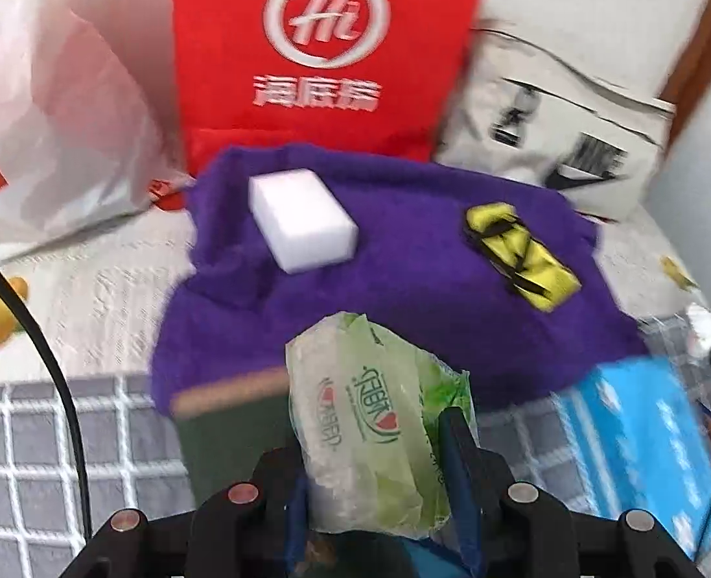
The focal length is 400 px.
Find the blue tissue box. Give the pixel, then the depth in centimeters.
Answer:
[640,450], 18.7 centimeters

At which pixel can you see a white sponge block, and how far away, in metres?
(301, 222), 0.261 metres

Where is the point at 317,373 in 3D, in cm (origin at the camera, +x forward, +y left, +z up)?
(11.3, 1.1, -2.5)

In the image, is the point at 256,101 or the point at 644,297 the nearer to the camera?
the point at 256,101

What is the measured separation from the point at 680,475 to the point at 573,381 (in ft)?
0.354

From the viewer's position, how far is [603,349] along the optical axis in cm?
27.7

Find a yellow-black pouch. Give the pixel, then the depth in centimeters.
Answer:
[520,255], 32.0 centimeters

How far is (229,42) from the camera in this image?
0.242 m

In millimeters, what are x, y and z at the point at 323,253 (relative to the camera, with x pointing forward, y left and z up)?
(269, 22, 24)

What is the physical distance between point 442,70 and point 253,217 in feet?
0.631

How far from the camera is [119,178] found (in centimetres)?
26.1

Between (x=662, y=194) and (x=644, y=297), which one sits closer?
(x=644, y=297)

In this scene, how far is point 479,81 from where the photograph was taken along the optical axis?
0.333 meters

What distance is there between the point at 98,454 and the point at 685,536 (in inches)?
14.26

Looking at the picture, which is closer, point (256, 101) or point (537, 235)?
point (256, 101)

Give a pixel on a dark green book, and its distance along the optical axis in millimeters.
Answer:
[234, 440], 154 millimeters

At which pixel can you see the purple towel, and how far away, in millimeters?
(387, 281), 294 millimeters

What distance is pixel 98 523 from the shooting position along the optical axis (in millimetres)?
157

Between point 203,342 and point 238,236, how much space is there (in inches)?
4.24

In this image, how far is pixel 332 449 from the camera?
0.099 m

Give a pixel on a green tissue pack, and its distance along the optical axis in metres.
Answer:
(371, 423), 0.104 metres

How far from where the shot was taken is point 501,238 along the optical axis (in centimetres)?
33.2

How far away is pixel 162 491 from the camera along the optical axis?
0.177 metres
